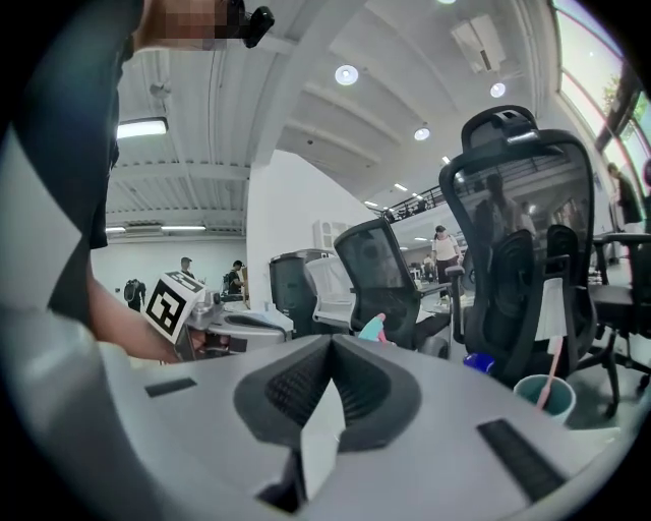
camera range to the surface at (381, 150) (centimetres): 525
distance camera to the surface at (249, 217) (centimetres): 168
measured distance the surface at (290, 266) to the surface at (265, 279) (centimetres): 43
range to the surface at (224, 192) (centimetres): 263
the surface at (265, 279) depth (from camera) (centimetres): 171
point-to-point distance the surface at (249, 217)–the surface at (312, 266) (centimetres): 107
